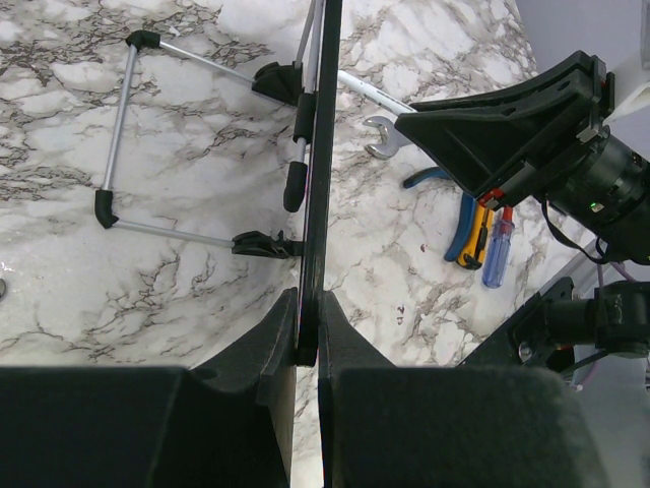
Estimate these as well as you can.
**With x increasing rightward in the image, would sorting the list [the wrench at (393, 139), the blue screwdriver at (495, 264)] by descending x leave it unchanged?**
No.

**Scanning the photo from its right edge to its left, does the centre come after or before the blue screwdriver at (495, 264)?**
After.

